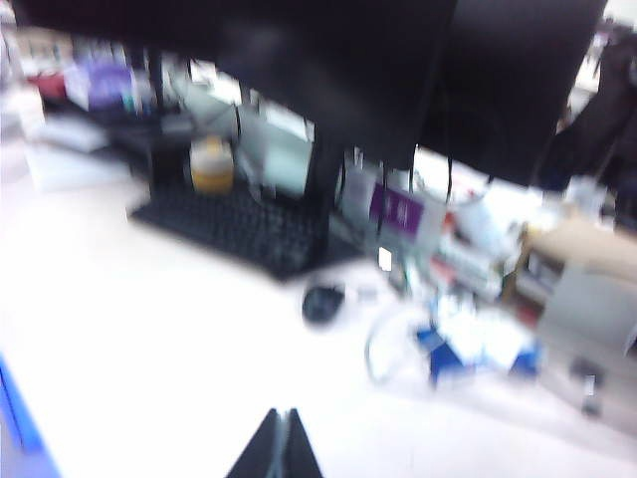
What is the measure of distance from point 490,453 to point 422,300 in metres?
0.27

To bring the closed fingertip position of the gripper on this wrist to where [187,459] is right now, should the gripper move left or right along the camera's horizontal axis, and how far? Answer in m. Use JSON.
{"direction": "left", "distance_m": 0.133}

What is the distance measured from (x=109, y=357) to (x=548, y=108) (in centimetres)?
71.7

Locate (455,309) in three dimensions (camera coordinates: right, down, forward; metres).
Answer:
(0.218, 0.119, 0.754)

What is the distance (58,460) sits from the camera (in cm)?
45.4

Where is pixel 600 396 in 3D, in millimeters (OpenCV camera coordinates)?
(384, 221, 630)

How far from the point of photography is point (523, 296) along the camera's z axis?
760mm

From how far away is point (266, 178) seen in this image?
1082 millimetres

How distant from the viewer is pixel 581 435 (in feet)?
1.88

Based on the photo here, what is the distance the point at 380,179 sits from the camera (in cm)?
80.6

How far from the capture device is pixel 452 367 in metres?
0.61

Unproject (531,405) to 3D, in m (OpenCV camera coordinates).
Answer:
(0.276, 0.223, 0.605)

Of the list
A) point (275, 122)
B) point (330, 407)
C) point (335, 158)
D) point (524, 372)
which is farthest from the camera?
point (275, 122)

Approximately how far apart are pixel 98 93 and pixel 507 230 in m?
0.94

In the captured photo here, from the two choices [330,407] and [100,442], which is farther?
[330,407]

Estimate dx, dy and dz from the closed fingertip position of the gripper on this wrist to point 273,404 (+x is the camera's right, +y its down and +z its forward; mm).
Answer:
(-53, 165, 453)

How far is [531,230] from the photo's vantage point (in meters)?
0.83

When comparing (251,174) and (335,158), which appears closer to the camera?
(335,158)

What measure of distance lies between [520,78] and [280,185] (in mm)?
504

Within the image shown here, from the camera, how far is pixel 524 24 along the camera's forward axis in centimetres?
66.7

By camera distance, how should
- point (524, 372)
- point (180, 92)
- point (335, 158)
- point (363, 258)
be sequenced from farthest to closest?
point (180, 92)
point (363, 258)
point (335, 158)
point (524, 372)

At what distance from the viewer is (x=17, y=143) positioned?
1099 millimetres

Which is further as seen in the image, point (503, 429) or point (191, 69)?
point (191, 69)

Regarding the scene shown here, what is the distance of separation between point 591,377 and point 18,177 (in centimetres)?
111.7

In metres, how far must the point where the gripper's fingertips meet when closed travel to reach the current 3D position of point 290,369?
0.53

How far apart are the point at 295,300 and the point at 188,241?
0.25 meters

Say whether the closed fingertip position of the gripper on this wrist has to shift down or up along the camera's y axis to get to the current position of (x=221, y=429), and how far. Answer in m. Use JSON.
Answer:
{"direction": "down", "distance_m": 0.179}
